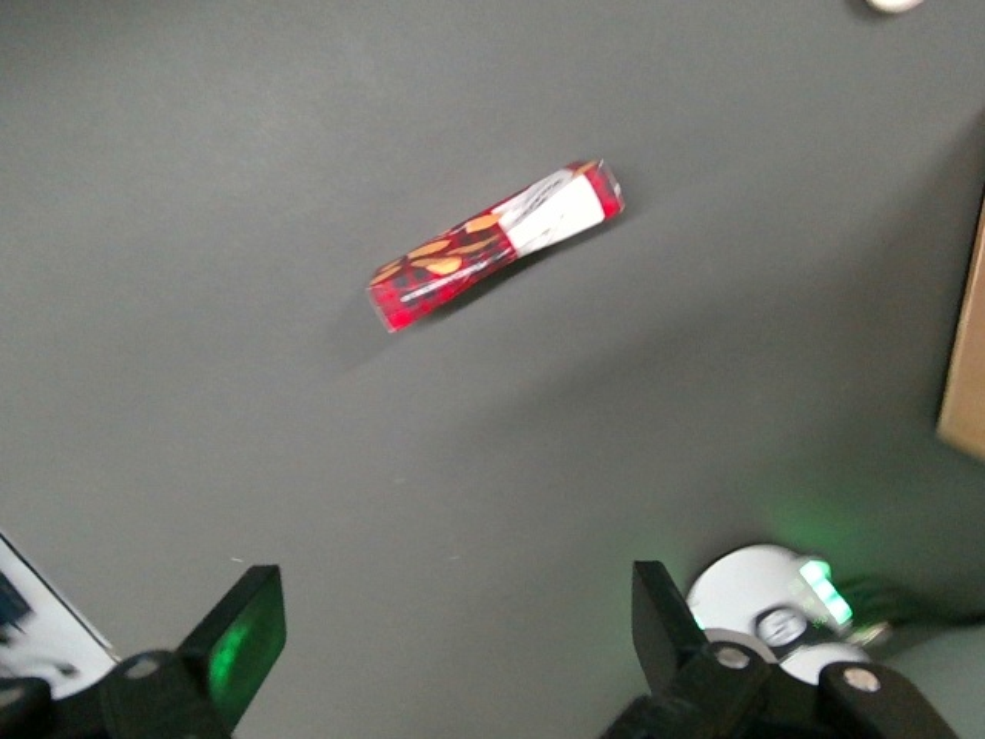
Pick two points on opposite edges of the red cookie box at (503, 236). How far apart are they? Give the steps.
Real span ≈ 21.3 cm
Endpoints: (374, 305), (615, 178)
Apparent span = √((615 - 374)² + (305 - 178)²) = 272 px
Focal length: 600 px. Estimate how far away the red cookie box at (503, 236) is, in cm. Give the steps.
Distance from the camera = focal length · real span / apparent span = 600 · 21.3 / 272 = 47.0 cm
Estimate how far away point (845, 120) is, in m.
0.553
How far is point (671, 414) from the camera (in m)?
0.633
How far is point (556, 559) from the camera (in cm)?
67.9
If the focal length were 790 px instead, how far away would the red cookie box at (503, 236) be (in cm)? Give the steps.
Distance from the camera = focal length · real span / apparent span = 790 · 21.3 / 272 = 61.9 cm
